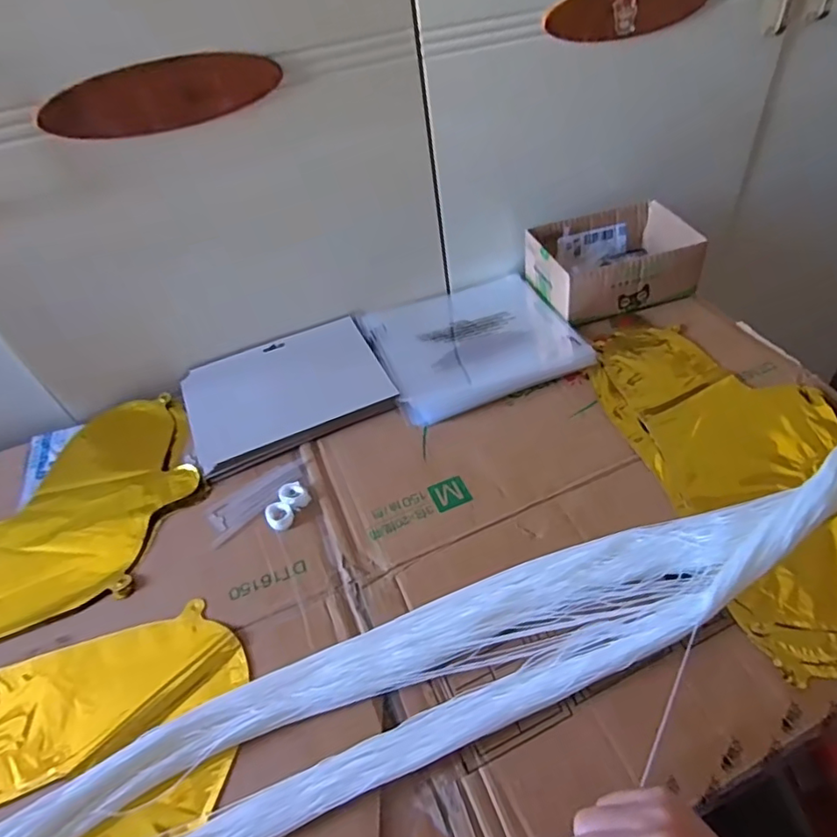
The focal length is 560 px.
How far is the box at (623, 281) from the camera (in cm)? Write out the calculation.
Edges: (527, 280), (706, 240)
True size ≈ 22.7 cm
Size in the image = √((706 - 527)² + (280 - 240)²) = 183 px
Distance = focal length · true size / size in the image = 560 · 22.7 / 183 = 69.5 cm
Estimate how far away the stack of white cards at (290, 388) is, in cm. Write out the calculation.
Edges: (190, 432), (376, 356)
True size ≈ 21.7 cm
Size in the image = √((376 - 190)² + (432 - 356)²) = 201 px
Distance = focal length · true size / size in the image = 560 · 21.7 / 201 = 60.5 cm
